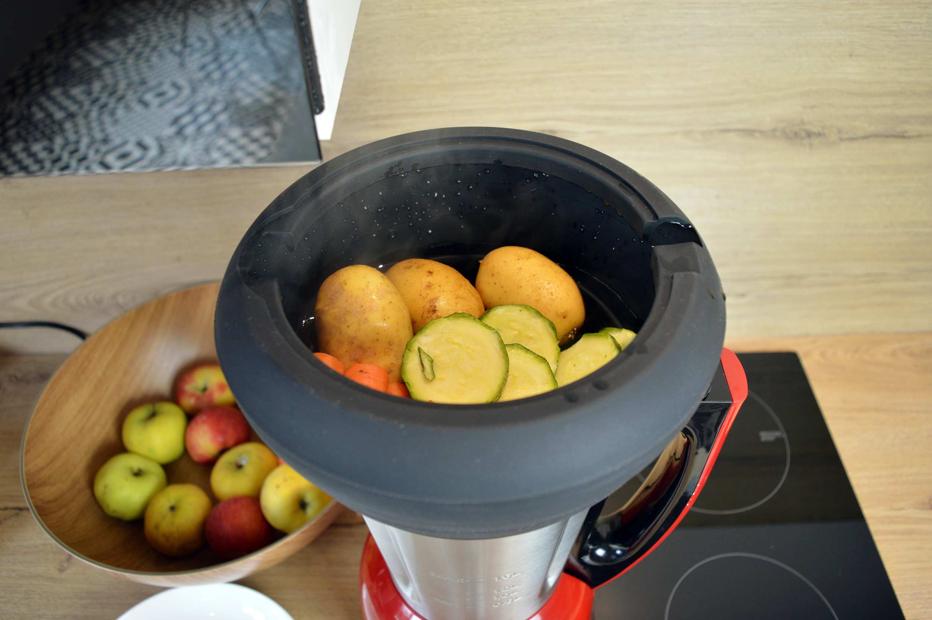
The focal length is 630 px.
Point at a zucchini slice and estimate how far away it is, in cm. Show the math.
Pixel: (455, 362)
Edge pixels: (402, 365), (507, 359)
Apparent size = √((507 − 402)² + (365 − 359)²) = 105 px
True size ≈ 5.5 cm
Depth = focal length × true size ÷ apparent size = 630 × 5.5 ÷ 105 = 33.0 cm
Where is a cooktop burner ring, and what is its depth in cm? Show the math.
Pixel: (782, 477)
Edge pixels: (733, 514), (779, 417)
Apparent size = √((779 − 733)² + (514 − 417)²) = 107 px
True size ≈ 11.2 cm
Depth = focal length × true size ÷ apparent size = 630 × 11.2 ÷ 107 = 65.9 cm
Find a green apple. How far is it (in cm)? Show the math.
Pixel: (128, 485)
Edge pixels: (101, 504), (157, 463)
Apparent size = √((157 − 101)² + (504 − 463)²) = 69 px
True size ≈ 6.2 cm
Depth = focal length × true size ÷ apparent size = 630 × 6.2 ÷ 69 = 56.6 cm
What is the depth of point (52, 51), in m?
0.493
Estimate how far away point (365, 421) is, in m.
0.262
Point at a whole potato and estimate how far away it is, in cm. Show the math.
Pixel: (362, 319)
Edge pixels: (333, 273), (400, 379)
Apparent size = √((400 − 333)² + (379 − 273)²) = 125 px
True size ≈ 7.3 cm
Depth = focal length × true size ÷ apparent size = 630 × 7.3 ÷ 125 = 36.8 cm
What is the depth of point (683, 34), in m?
0.518
